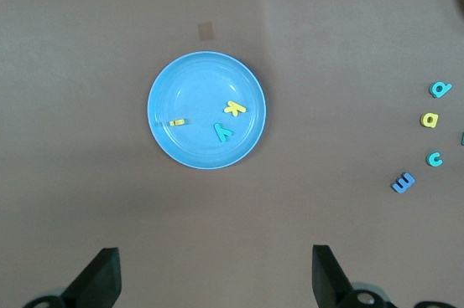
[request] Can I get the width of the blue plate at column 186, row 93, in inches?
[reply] 7.8 in
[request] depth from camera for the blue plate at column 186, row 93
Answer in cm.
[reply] About 55.4 cm.
